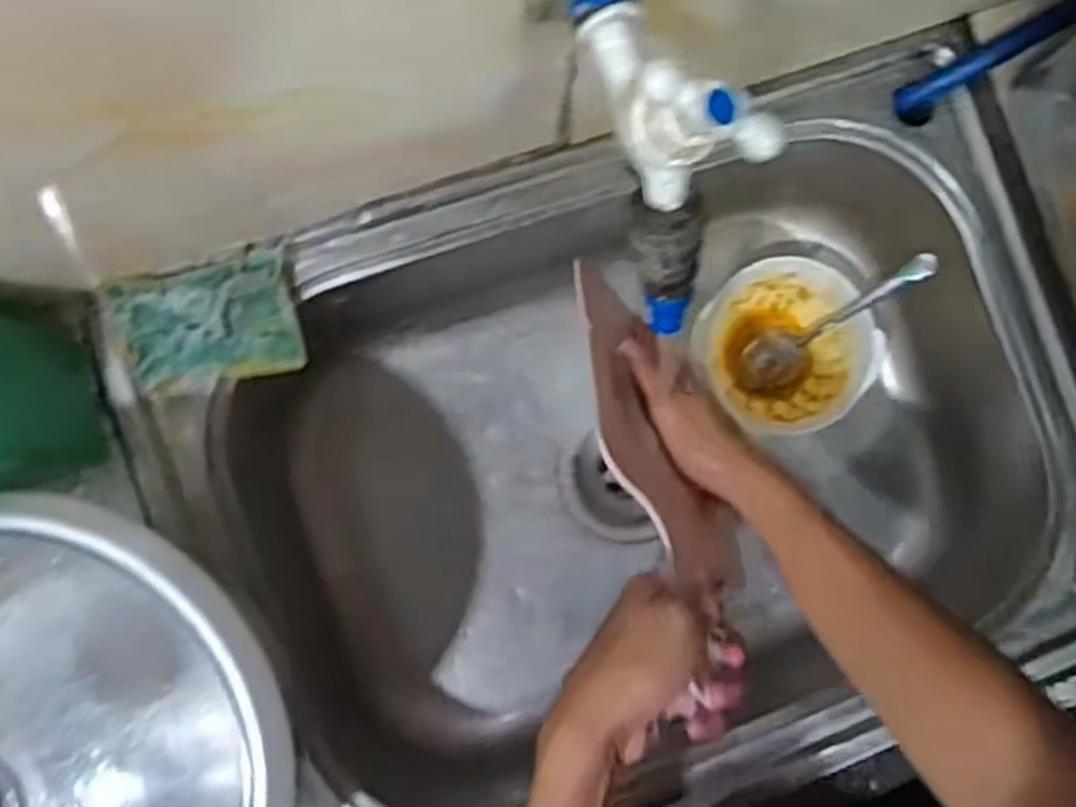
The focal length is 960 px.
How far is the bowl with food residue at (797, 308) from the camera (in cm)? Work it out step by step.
Opposite edges: (689, 345), (884, 345)
Physical size across the view ≈ 15.2 cm
Apparent size = 884 - 689 = 195 px
Distance from the camera = focal length × physical size / apparent size = 960 × 15.2 / 195 = 74.8 cm
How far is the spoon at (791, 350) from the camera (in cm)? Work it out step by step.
Opposite edges: (736, 379), (938, 270)
Physical size across the view ≈ 17.9 cm
Apparent size = √((938 - 736)² + (379 - 270)²) = 230 px
Distance from the camera = focal length × physical size / apparent size = 960 × 17.9 / 230 = 74.7 cm
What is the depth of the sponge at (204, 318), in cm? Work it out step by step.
Opposite edges: (113, 338), (297, 304)
Physical size across the view ≈ 10.9 cm
Apparent size = √((297 - 113)² + (338 - 304)²) = 187 px
Distance from the camera = focal length × physical size / apparent size = 960 × 10.9 / 187 = 56.0 cm
